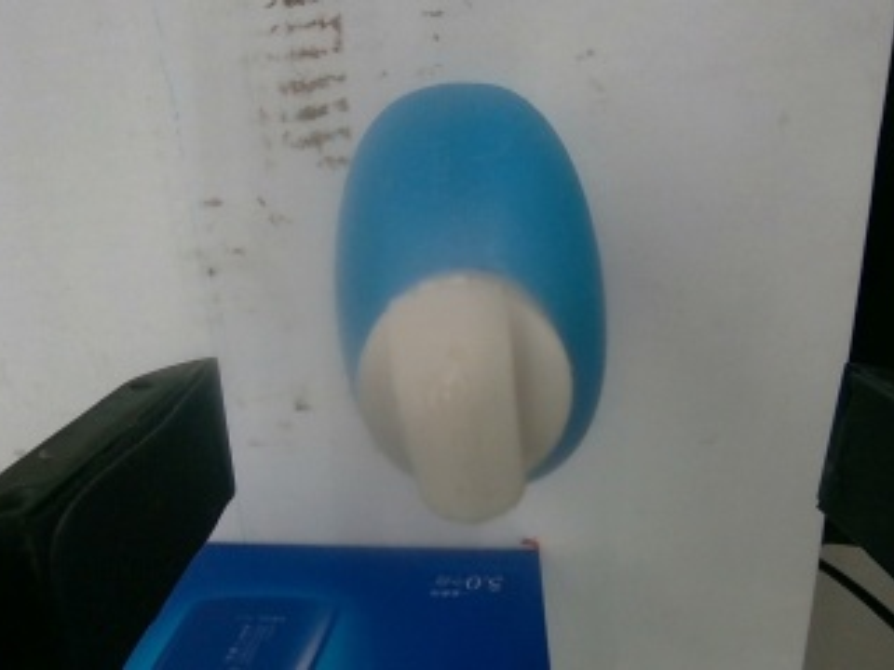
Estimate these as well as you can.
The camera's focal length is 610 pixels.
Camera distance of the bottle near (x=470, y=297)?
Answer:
8.8 centimetres
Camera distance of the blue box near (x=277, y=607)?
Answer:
27.1 centimetres
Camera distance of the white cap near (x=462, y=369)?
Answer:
8.3 centimetres
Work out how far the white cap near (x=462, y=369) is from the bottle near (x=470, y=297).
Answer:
1.1 centimetres
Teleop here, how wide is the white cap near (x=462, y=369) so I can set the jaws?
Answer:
3.0 centimetres
